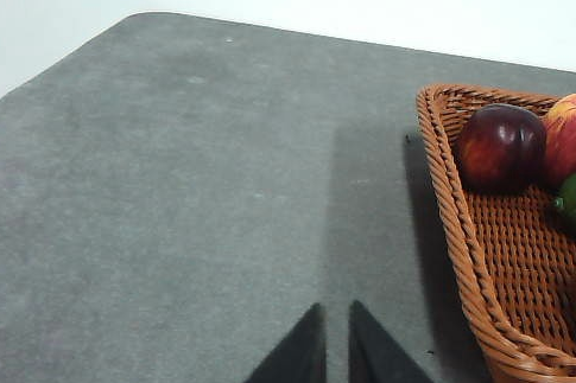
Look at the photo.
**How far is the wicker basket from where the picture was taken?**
0.200 metres

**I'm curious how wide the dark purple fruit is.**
0.059 metres

